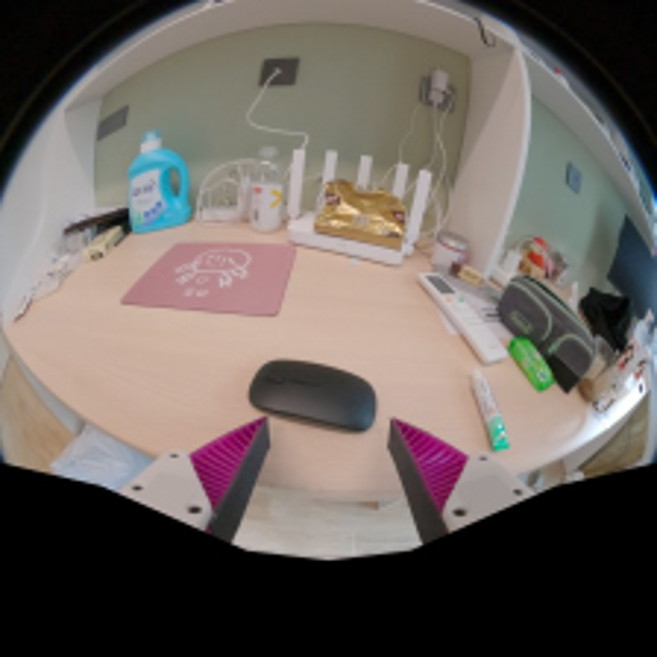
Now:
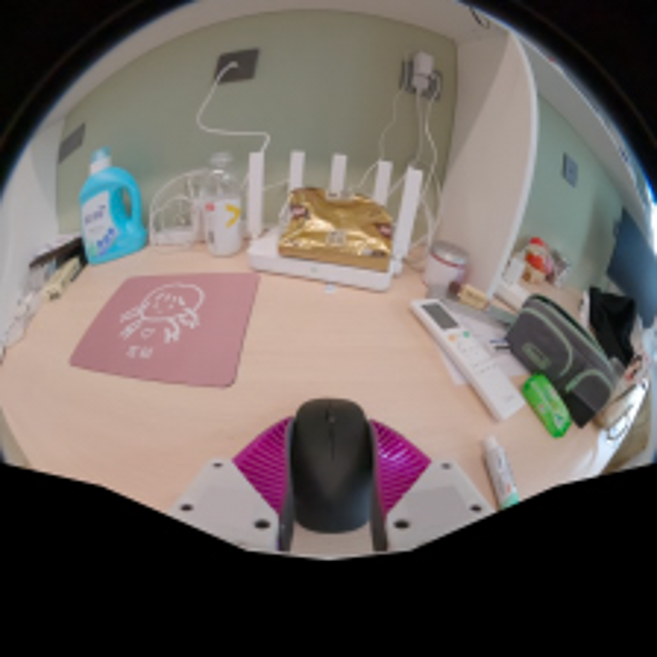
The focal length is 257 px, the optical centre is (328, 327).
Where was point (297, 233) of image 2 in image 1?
[330, 215]
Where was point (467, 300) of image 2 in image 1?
[465, 278]
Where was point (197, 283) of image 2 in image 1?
[244, 249]
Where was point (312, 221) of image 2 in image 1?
[342, 206]
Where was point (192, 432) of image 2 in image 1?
[242, 344]
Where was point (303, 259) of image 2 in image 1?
[332, 235]
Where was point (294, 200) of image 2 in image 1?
[329, 190]
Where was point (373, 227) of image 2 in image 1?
[391, 214]
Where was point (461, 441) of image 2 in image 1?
[452, 371]
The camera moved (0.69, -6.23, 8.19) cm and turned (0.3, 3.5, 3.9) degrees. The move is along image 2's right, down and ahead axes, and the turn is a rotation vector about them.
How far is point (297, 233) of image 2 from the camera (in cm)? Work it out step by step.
In image 1: (330, 215)
Lens distortion: too large to triangulate
Depth by eye ≈ 33.7 cm
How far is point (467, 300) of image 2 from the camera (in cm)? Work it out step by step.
In image 1: (465, 278)
Lens distortion: too large to triangulate
Depth by eye ≈ 34.1 cm
